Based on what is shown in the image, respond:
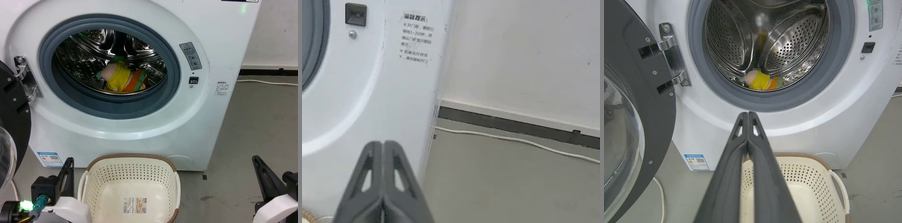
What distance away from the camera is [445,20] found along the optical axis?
0.299m

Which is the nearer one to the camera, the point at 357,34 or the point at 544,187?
the point at 357,34

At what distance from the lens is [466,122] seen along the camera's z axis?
1.007m

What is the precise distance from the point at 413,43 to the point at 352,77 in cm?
9.6

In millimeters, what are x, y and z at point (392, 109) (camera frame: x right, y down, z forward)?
(-67, -3, 356)

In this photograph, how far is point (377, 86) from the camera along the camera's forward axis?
1.121 feet

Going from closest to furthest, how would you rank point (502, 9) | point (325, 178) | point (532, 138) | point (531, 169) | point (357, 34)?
1. point (357, 34)
2. point (325, 178)
3. point (502, 9)
4. point (531, 169)
5. point (532, 138)

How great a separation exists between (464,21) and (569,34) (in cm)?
25.2

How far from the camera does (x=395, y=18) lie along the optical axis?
300 millimetres

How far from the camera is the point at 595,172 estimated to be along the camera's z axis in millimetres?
937

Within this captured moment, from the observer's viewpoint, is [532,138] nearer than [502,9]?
No

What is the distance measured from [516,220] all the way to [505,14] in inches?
19.59

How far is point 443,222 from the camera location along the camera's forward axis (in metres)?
0.705

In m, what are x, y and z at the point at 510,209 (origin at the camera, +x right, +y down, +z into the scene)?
(0.138, 0.234, 0.775)

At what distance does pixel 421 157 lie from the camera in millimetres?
394

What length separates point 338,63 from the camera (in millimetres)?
354

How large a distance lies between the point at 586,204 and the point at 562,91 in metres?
0.298

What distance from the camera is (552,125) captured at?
38.56 inches

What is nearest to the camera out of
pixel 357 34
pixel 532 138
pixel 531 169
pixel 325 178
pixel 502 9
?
pixel 357 34

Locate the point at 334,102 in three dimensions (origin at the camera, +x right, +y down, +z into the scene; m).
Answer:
(-0.150, -0.013, 0.383)

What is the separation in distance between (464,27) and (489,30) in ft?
0.207

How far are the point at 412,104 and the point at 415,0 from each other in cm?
11.2
